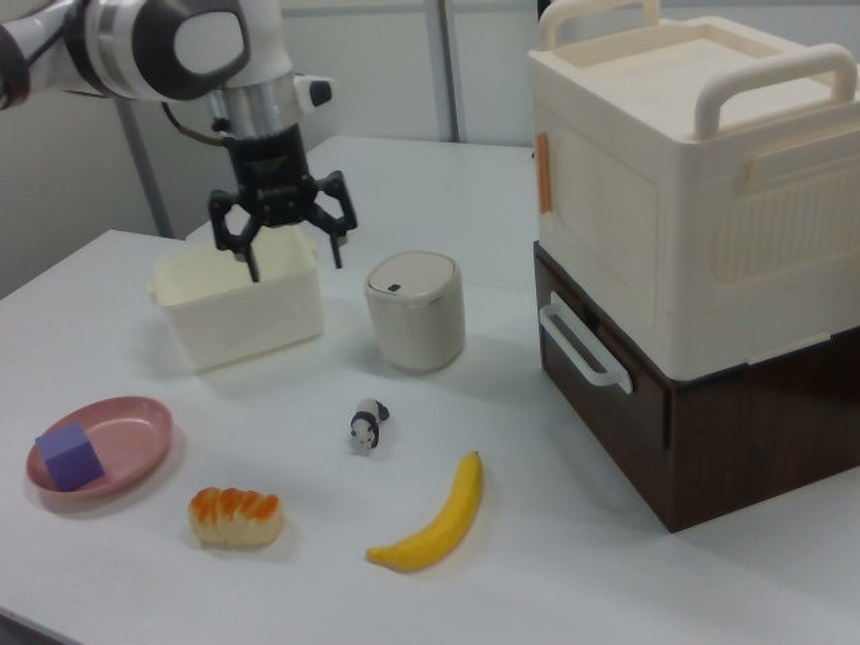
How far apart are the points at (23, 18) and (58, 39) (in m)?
0.04
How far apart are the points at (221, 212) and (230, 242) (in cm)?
3.7
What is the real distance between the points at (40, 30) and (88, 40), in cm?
4.9
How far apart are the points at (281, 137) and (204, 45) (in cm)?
13.6
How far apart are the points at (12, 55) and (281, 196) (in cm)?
27.1
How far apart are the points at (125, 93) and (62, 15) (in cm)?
8.2
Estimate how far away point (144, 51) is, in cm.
65.3
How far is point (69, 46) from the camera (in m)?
0.70
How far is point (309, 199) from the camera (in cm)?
84.6
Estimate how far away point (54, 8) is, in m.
0.70
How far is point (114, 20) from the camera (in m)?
0.66
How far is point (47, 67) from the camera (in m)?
0.70
